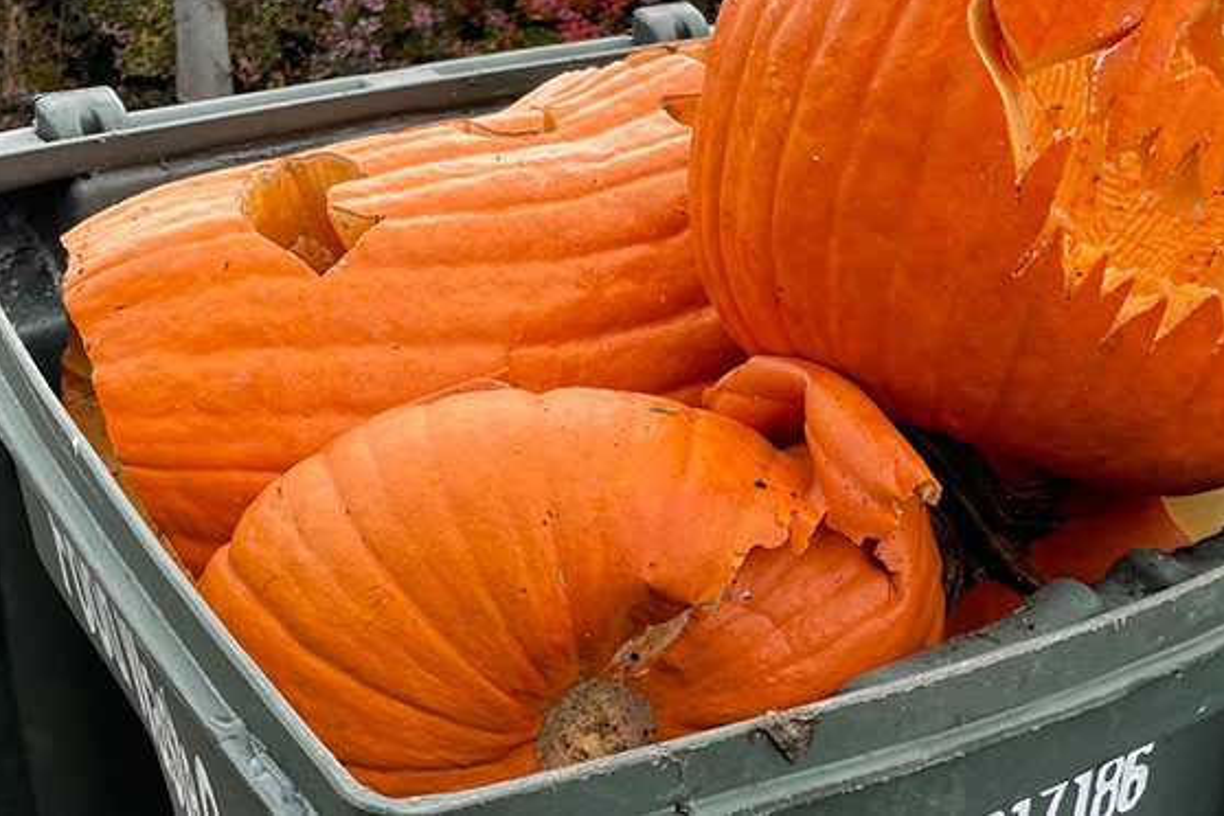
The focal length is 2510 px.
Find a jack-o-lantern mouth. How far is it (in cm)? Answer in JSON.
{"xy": [1163, 185], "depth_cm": 104.1}
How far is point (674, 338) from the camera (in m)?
1.258
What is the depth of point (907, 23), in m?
1.063
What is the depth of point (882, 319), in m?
1.099
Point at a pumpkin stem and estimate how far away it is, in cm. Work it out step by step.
Pixel: (986, 516)
Edge pixels: (933, 433), (1032, 593)
Span in the image = sqrt((1032 - 933)**2 + (593 - 433)**2) = 188 px
True span ~ 8.9 cm
Depth = focal length * true span / span in the image = 2510 * 8.9 / 188 = 118.8 cm
